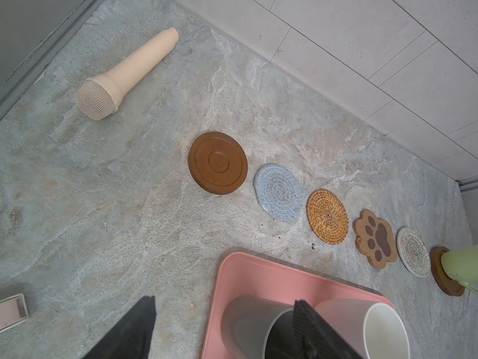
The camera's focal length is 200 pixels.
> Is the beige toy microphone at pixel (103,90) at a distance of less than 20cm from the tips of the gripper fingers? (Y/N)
N
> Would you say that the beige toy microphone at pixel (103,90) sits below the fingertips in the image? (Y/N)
N
